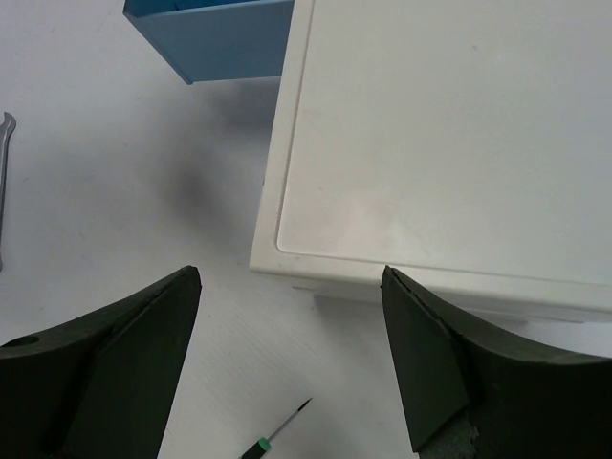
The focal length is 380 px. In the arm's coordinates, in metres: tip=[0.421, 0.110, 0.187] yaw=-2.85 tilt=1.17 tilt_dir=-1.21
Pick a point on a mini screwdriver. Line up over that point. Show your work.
Mini screwdriver: at (260, 445)
Where the gripper would land: (295, 281)
Error right in the image ≈ -0.058 m
Error up in the image ≈ -0.104 m
Image right, in the arm's axes = (cos(yaw), sin(yaw)) = (cos(-2.85), sin(-2.85)) = (-0.958, -0.287)
Image up, in the arm's axes = (-sin(yaw), cos(yaw)) = (0.287, -0.958)
Move = error right × image right + error up × image up = -0.058 × (-0.958, -0.287) + (-0.104) × (0.287, -0.958) = (0.026, 0.116) m
Goal = tip + move = (0.421, 0.110) + (0.026, 0.116) = (0.447, 0.226) m
Distance to move = √(0.026² + 0.116²) = 0.119 m
Lined up already (within 0.02 m)? 0.119 ≥ 0.02, so no
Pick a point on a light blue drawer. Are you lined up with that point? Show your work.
Light blue drawer: at (208, 38)
Where the gripper would land: (295, 281)
Error right in the image ≈ -0.065 m
Error up in the image ≈ 0.163 m
Image right, in the arm's axes = (cos(yaw), sin(yaw)) = (cos(-2.85), sin(-2.85)) = (-0.958, -0.287)
Image up, in the arm's axes = (-sin(yaw), cos(yaw)) = (0.287, -0.958)
Move = error right × image right + error up × image up = -0.065 × (-0.958, -0.287) + 0.163 × (0.287, -0.958) = (0.109, -0.137) m
Goal = tip + move = (0.421, 0.110) + (0.109, -0.137) = (0.530, -0.027) m
Distance to move = √(0.109² + (-0.137)²) = 0.175 m
Lined up (within 0.02 m)? 0.175 ≥ 0.02, so no
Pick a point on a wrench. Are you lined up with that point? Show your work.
Wrench: at (7, 126)
Where the gripper would land: (295, 281)
Error right in the image ≈ -0.365 m
Error up in the image ≈ 0.203 m
Image right, in the arm's axes = (cos(yaw), sin(yaw)) = (cos(-2.85), sin(-2.85)) = (-0.958, -0.287)
Image up, in the arm's axes = (-sin(yaw), cos(yaw)) = (0.287, -0.958)
Move = error right × image right + error up × image up = -0.365 × (-0.958, -0.287) + 0.203 × (0.287, -0.958) = (0.408, -0.090) m
Goal = tip + move = (0.421, 0.110) + (0.408, -0.090) = (0.829, 0.020) m
Distance to move = √(0.408² + (-0.090)²) = 0.418 m
Lined up (within 0.02 m)? 0.418 ≥ 0.02, so no
